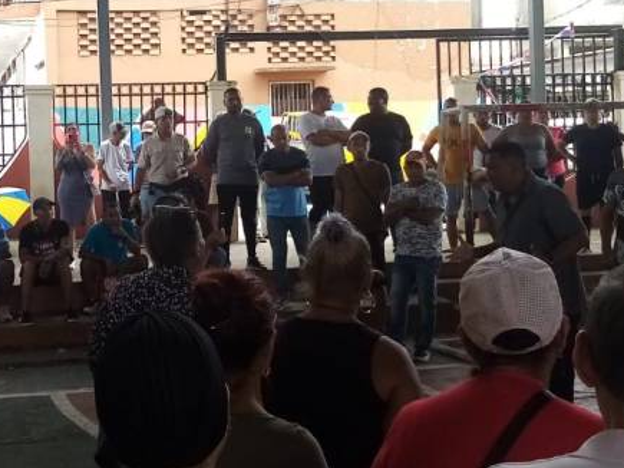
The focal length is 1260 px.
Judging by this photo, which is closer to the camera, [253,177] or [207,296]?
[207,296]

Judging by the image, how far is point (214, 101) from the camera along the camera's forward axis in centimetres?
1609

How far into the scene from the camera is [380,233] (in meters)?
10.9

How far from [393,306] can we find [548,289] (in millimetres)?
7578

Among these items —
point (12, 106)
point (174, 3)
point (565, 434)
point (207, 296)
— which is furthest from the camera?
point (174, 3)

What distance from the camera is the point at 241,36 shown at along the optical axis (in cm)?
1608

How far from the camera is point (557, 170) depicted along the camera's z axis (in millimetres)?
15144

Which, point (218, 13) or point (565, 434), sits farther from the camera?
point (218, 13)

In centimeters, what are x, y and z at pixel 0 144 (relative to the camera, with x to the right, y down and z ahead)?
(-442, -128, 1759)

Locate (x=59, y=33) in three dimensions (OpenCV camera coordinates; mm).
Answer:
(-5216, -4150, 25760)

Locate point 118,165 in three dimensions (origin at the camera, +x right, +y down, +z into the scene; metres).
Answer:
(-2.19, -0.77, 14.15)

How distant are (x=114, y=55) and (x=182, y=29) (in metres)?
1.59

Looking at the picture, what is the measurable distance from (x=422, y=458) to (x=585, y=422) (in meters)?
0.30

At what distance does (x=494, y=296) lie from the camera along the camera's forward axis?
8.10 feet

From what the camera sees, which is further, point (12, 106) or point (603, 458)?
point (12, 106)

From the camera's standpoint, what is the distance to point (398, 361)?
3240 mm

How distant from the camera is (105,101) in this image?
15.0m

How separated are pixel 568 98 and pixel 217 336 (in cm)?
1672

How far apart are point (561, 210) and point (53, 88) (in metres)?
10.9

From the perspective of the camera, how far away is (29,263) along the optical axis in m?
11.0

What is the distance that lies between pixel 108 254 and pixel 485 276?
870 centimetres

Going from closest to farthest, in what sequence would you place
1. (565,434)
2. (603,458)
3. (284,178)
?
(603,458), (565,434), (284,178)

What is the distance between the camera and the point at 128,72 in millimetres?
26600
